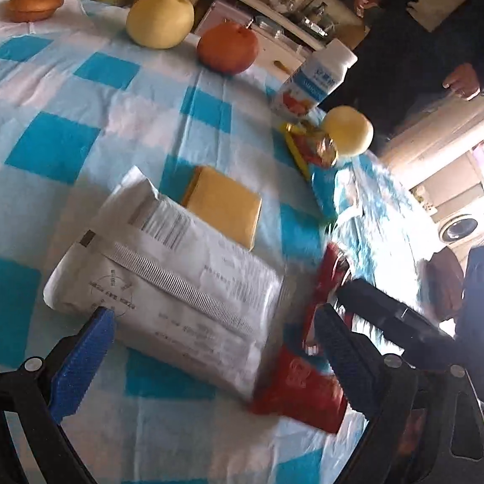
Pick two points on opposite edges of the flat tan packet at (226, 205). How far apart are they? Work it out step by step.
True size: about 5.9 cm
Edge pixels: (189, 182), (257, 224)
Size in the image = sqrt((257 - 189)^2 + (224 - 182)^2) = 80 px
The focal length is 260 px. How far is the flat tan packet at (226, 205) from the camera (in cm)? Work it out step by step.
Depth = focal length * true size / size in the image = 260 * 5.9 / 80 = 19.2 cm
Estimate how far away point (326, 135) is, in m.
0.292
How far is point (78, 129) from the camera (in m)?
0.158
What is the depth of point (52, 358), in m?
0.067
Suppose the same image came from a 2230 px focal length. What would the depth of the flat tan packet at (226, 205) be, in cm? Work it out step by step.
Depth = focal length * true size / size in the image = 2230 * 5.9 / 80 = 164.5 cm
